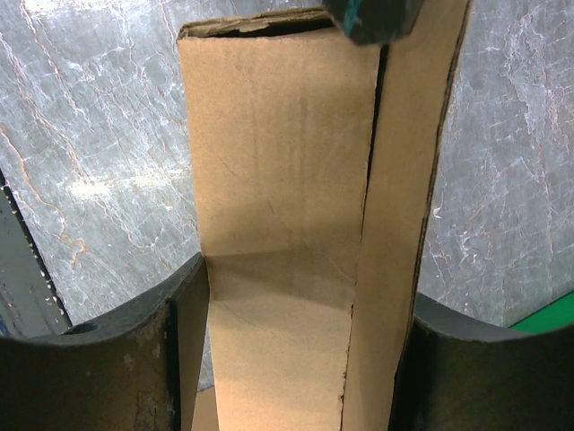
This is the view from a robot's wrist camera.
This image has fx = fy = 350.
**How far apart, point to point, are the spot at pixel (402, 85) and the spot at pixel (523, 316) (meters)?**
0.427 meters

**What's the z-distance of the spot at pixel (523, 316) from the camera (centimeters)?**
39.7 centimeters

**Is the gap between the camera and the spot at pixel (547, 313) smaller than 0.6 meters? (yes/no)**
yes

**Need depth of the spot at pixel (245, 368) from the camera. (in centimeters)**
15.3 centimeters

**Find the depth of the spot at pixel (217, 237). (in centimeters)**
12.8 centimeters

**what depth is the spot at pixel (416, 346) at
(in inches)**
2.9 inches

